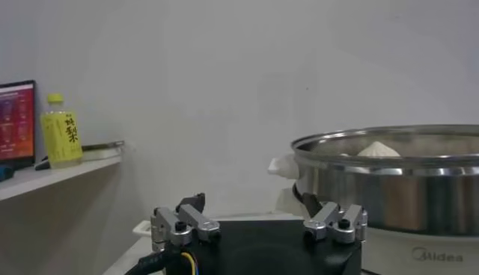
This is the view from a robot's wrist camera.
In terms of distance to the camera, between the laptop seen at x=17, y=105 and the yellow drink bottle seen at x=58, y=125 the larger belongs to the laptop.
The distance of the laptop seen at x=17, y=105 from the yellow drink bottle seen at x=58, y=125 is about 272 millimetres.
